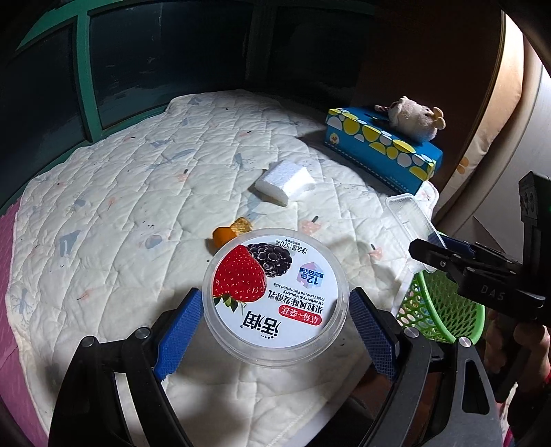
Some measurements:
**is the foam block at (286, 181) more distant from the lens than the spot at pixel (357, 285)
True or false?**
true

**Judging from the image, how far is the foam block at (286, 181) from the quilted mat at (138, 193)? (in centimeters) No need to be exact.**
Looks like 23 cm.

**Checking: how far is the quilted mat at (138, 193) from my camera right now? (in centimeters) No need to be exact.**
Maybe 28 cm.

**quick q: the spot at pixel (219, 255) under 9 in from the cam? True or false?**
true

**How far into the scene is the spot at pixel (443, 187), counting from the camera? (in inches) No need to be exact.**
16 in from the camera.

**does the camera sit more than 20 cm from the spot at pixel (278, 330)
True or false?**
false

